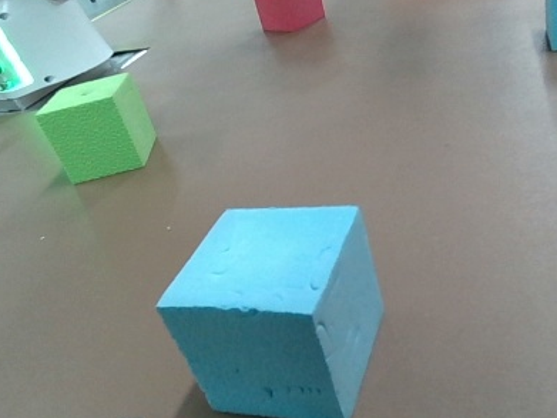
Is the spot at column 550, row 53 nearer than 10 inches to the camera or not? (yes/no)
No.
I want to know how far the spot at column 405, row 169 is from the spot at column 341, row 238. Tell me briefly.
Looks like 6.5 inches.
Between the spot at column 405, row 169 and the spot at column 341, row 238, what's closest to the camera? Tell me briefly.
The spot at column 341, row 238 is closest.
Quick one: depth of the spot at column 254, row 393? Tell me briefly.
8.2 inches.
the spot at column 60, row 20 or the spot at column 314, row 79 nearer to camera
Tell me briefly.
The spot at column 314, row 79 is the nearer one.
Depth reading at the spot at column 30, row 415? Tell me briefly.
Close to 10.1 inches.
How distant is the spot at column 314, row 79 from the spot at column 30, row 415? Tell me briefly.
It comes to 15.0 inches.
